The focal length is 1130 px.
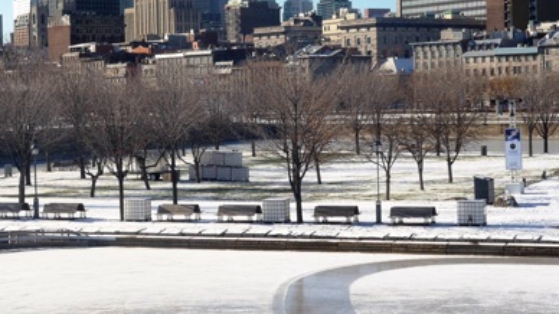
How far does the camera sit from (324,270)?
114 feet

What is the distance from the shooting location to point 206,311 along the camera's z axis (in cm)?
2870

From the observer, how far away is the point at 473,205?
1673 inches

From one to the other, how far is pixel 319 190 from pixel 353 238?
20.1 m

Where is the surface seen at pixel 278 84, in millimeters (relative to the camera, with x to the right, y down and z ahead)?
(-41, -4029, 62824)

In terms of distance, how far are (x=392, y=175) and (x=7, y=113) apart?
76.7ft

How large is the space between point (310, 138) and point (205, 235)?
10.7m

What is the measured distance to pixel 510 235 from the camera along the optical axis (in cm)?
3971

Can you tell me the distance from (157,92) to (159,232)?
110 ft

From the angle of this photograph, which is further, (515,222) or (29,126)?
(29,126)

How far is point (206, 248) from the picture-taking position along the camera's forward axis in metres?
41.0

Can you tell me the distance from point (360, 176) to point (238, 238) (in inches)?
1136

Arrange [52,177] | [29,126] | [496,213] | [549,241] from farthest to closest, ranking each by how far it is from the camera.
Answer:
1. [52,177]
2. [29,126]
3. [496,213]
4. [549,241]

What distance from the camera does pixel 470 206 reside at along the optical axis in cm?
4256

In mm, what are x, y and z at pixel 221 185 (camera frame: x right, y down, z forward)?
(-3392, 1634, 65891)

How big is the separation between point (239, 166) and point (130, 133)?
919 cm

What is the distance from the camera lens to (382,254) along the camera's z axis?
38.4 meters

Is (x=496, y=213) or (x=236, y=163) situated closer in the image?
(x=496, y=213)

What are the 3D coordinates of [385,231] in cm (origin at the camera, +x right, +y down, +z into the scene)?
(386, 271, 4182)

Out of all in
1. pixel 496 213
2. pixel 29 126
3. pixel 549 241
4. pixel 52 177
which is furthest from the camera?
pixel 52 177

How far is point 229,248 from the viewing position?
40843 mm

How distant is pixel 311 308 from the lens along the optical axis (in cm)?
2873
